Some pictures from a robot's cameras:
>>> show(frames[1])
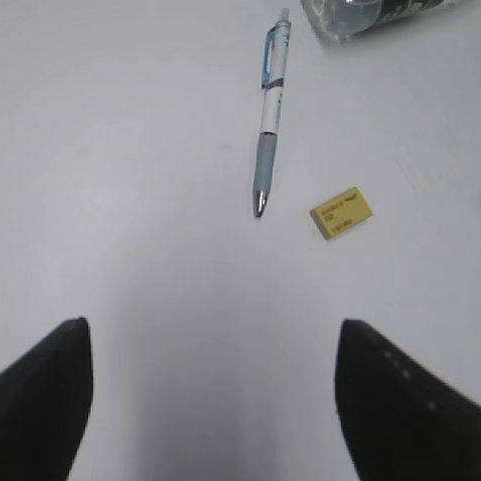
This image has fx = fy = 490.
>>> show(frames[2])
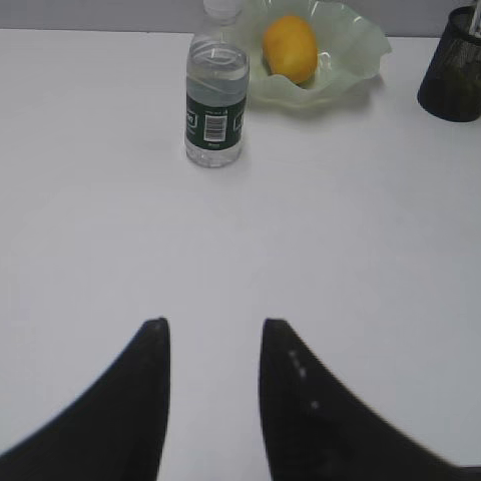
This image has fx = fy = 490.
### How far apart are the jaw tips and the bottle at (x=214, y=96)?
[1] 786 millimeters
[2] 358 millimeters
2

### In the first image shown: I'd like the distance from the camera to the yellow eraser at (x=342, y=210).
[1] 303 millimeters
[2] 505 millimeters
1

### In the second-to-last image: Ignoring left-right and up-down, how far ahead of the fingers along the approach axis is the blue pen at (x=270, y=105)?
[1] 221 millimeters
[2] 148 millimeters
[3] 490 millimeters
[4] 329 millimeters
1

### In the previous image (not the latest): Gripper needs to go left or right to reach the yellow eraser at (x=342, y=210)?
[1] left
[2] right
2

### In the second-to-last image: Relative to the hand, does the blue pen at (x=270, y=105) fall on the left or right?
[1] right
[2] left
1

